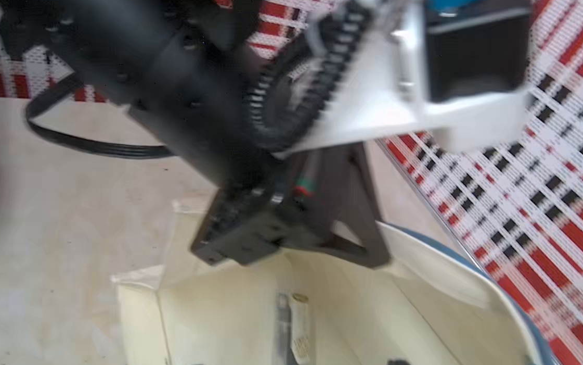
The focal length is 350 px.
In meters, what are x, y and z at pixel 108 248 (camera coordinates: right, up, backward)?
(-0.217, -0.073, -0.415)

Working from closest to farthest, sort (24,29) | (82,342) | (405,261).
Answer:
(24,29) → (405,261) → (82,342)

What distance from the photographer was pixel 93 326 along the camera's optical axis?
349 millimetres

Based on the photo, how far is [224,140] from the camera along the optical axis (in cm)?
14.9

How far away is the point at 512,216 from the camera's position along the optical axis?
0.609m

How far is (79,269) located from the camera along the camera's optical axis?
0.385 m

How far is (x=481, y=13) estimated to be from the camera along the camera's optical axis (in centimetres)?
10.2

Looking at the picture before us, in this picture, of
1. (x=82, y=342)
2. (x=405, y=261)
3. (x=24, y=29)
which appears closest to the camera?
(x=24, y=29)

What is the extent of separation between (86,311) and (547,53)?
71.3cm

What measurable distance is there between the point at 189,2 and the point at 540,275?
66.2 cm

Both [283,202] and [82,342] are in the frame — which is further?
[82,342]

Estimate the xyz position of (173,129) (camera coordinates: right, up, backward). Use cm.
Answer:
(-4.9, 2.0, -14.7)

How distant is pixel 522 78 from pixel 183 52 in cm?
11.6

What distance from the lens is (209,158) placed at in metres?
0.154

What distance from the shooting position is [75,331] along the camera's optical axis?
34.0 cm

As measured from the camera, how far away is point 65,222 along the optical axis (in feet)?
1.375

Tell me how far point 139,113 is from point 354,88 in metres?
0.088

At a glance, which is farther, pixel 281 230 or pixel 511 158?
pixel 511 158

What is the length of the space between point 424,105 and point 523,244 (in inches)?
23.74

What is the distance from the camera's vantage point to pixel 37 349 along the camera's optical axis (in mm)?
319

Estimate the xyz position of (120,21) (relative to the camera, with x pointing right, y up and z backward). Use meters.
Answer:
(-0.060, 0.053, -0.125)

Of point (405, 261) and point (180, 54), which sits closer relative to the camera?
point (180, 54)

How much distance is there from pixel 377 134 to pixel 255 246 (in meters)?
0.074
